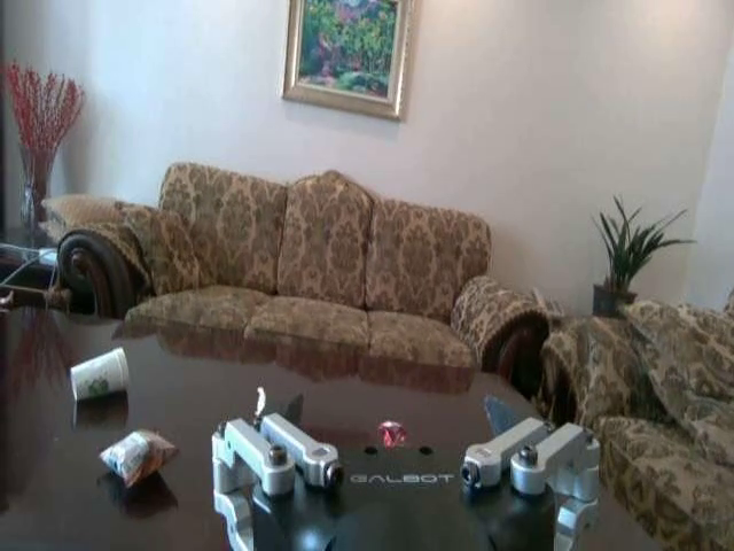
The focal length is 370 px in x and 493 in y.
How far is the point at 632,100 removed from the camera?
102.12 inches

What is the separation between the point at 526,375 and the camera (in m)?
1.785

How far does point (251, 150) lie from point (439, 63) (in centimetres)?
135.1

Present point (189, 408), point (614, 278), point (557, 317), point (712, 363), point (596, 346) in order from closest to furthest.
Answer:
1. point (189, 408)
2. point (712, 363)
3. point (596, 346)
4. point (557, 317)
5. point (614, 278)

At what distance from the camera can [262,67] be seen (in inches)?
97.56

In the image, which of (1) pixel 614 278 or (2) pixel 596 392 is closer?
(2) pixel 596 392

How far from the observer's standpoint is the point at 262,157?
2.537 meters

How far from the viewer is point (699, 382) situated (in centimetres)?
123.7

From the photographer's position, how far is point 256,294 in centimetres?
213.5

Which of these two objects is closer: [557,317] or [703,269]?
[557,317]

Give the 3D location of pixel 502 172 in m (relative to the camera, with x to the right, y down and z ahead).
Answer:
(0.924, -0.560, 2.610)

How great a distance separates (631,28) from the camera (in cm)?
254.8

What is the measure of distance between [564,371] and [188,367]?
4.698ft

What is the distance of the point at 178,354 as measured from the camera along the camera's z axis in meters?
1.115

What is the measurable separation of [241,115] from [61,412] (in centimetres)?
203.6

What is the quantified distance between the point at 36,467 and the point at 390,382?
0.831 meters

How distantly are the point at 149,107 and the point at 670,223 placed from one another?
369.8cm

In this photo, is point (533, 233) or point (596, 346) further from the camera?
point (533, 233)

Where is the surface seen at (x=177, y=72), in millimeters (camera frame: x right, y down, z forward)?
(-1287, -1025, 2458)

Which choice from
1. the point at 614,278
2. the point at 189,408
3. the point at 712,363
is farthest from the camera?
the point at 614,278

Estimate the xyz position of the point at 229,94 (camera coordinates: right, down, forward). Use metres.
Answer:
(-0.946, -0.926, 2.487)

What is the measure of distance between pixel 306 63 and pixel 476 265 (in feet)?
4.892

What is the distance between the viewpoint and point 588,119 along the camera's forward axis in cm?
259.5
